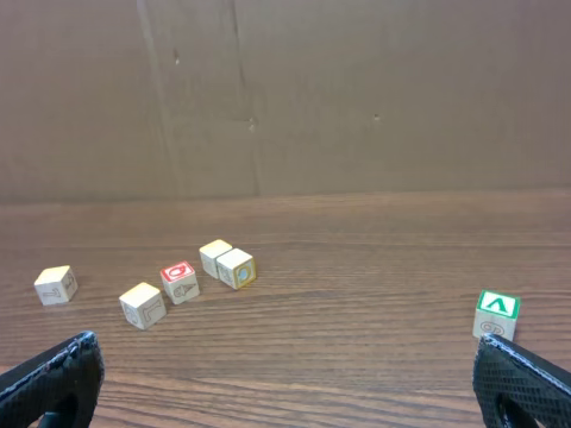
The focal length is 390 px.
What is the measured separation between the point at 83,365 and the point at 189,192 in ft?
2.003

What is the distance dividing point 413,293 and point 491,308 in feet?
0.283

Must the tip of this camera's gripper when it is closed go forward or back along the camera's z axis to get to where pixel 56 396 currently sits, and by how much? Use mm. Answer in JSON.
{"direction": "back", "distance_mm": 18}

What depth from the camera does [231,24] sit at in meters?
0.552

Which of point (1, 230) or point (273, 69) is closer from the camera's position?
point (273, 69)

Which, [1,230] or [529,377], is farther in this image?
[1,230]

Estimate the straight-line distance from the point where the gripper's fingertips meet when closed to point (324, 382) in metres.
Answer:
0.237

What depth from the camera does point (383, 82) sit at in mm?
551

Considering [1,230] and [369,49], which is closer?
[369,49]

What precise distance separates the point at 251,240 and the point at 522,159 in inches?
16.24

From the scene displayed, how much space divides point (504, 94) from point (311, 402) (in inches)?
19.01

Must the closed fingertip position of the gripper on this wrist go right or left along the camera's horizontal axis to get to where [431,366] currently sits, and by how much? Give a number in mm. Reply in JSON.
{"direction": "right", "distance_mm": 117}

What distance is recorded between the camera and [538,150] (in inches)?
21.76

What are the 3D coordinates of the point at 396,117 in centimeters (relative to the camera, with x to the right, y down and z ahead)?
(16.4, -14.3, 56.8)

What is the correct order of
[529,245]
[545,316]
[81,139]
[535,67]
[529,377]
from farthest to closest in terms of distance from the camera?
[81,139]
[535,67]
[529,245]
[545,316]
[529,377]

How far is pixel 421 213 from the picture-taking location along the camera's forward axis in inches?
21.36

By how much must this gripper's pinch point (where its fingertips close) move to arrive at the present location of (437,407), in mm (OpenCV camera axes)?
(110, 105, 182)

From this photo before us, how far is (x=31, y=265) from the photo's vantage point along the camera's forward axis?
0.523 metres

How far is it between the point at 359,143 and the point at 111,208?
1.446ft

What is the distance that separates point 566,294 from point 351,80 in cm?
37.4

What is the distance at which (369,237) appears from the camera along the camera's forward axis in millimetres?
498

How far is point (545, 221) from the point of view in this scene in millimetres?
484

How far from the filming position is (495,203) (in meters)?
0.541

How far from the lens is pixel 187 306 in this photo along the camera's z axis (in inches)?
16.18

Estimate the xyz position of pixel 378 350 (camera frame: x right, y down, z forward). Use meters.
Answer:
(0.080, 0.116, 0.330)

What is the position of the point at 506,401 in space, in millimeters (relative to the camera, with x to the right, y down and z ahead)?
(47, 40, 82)

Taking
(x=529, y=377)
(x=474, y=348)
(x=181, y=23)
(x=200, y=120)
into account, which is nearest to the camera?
(x=529, y=377)
